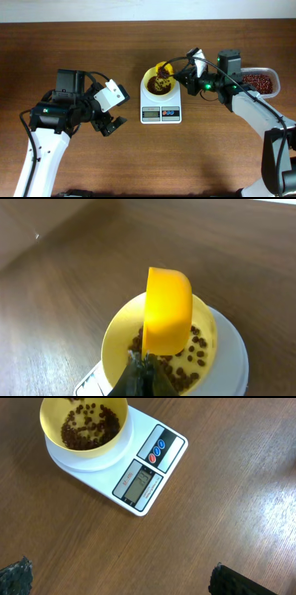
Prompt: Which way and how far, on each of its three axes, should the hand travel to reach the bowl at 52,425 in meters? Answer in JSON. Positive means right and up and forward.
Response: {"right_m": -0.104, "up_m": 0.054, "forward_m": 0.233}

